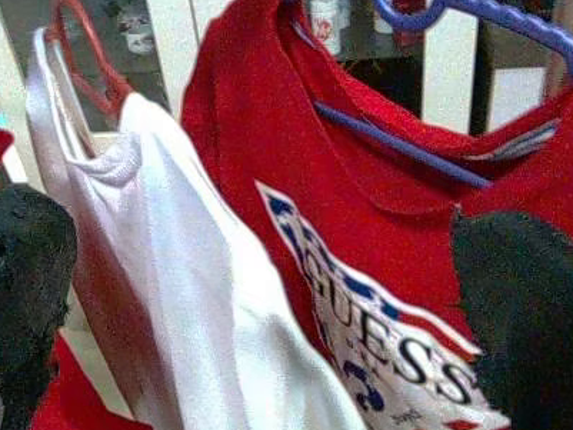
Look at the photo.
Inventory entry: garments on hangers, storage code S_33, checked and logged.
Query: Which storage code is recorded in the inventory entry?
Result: S_33
Query: Say the depth of the point at <499, 266>. Measure in mm.
Result: 94 mm
Query: Find the distance between the red shirt located at <390, 335> and the camera. Measure in mm.
Result: 338 mm
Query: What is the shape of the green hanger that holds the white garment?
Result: The hanger holding the white garment is red, not green.
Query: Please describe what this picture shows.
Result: A white garment and a red garment hang side by side on hangers, with dark gripper fingers visible at the left and right edges.
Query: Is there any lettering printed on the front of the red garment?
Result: Yes, there is.
